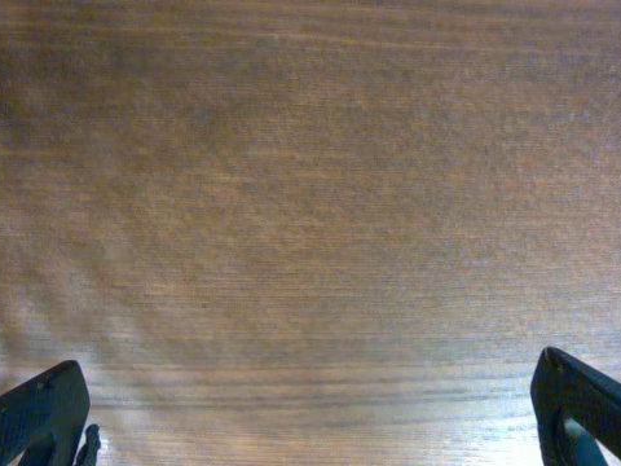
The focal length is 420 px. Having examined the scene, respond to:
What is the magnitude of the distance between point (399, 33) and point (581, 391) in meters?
0.15

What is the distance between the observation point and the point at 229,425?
0.641ft

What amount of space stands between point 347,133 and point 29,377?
0.18 m

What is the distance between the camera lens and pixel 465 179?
185 mm

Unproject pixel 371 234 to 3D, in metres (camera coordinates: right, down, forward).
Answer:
(0.027, 0.001, 0.187)

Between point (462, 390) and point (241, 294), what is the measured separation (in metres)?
0.11

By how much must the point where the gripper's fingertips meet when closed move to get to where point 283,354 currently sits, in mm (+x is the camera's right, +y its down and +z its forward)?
(-9, 22, 97)

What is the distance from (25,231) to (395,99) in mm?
174

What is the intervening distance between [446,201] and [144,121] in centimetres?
13.7

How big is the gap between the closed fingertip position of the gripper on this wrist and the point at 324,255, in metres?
0.10

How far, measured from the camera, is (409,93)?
181mm

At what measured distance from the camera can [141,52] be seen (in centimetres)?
17.8

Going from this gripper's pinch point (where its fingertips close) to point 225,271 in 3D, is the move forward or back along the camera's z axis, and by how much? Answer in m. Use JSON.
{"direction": "forward", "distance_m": 0.093}

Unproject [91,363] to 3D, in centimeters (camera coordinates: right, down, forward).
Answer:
(-10.2, 6.0, 19.1)

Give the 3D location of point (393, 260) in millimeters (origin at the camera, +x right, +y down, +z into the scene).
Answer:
(37, 12, 189)

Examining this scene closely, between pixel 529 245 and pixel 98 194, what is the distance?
0.19m

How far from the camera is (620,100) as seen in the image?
0.18 meters

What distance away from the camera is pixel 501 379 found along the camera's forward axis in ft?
0.64

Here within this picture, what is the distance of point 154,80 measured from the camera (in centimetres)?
17.9

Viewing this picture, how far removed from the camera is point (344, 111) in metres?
0.18

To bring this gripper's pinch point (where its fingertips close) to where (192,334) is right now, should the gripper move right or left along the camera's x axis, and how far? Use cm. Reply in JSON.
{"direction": "left", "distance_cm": 5.1}

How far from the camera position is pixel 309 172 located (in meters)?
0.18
